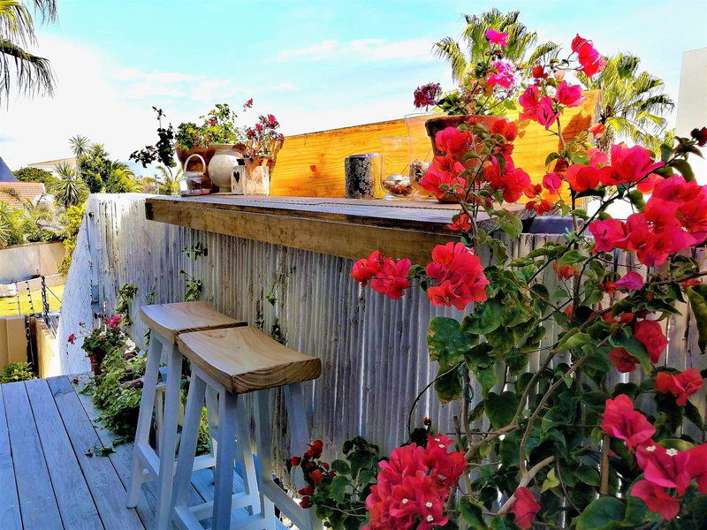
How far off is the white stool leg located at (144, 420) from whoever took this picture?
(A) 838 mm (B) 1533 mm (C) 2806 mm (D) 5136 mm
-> C
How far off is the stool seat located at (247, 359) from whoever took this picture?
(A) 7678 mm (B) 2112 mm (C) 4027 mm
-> B
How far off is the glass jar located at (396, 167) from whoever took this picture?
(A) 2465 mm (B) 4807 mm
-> A
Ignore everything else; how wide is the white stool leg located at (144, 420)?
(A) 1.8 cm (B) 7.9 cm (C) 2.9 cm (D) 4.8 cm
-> D
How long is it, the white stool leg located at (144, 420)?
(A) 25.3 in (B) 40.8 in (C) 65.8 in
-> A
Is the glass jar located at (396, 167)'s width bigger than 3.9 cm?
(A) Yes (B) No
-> A
